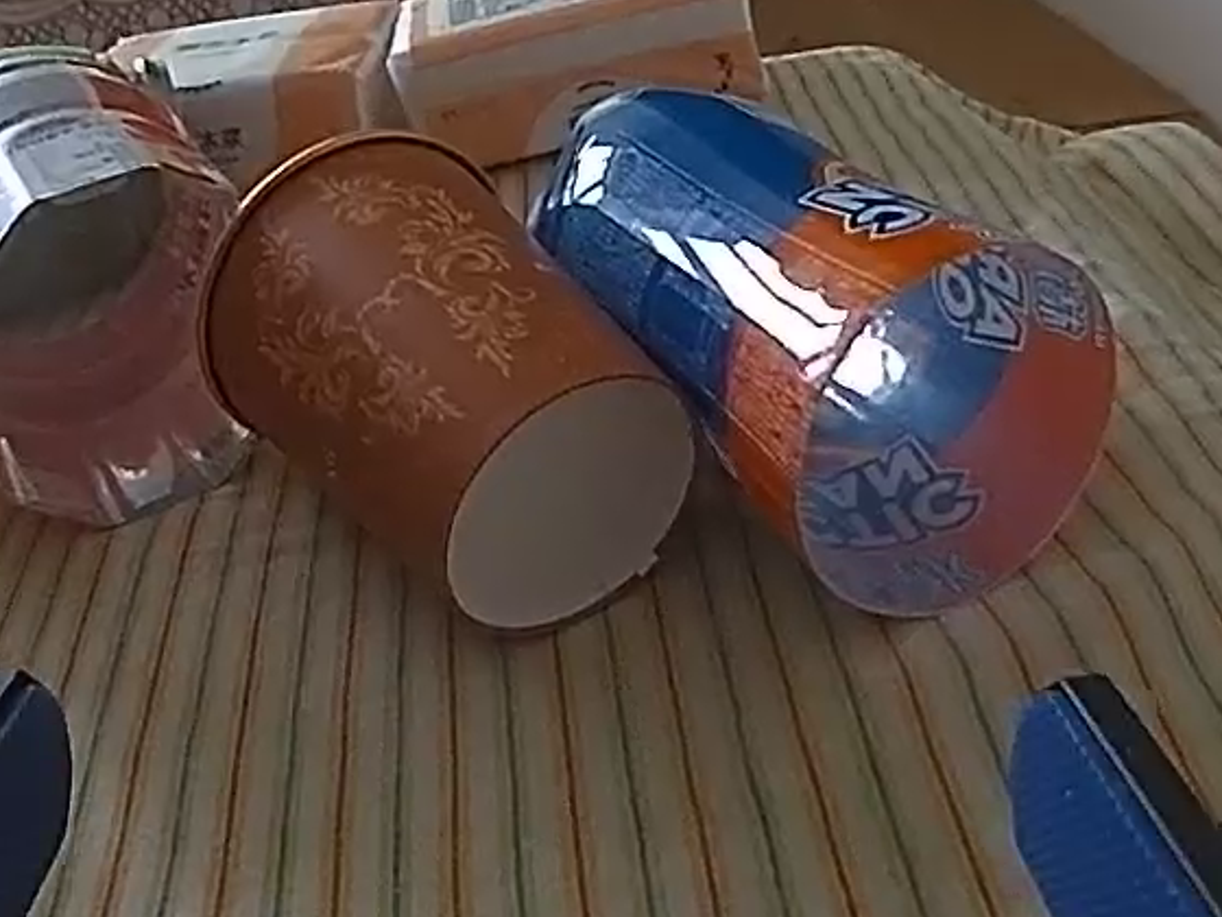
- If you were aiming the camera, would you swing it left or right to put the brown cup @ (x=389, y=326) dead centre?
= left
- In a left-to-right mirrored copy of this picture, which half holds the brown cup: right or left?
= right
